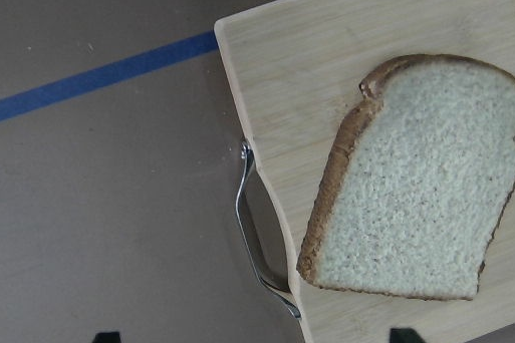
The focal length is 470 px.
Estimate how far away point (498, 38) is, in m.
0.242
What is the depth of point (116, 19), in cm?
22.4
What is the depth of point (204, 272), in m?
0.272
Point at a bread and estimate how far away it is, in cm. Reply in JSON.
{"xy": [427, 158], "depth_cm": 24.1}
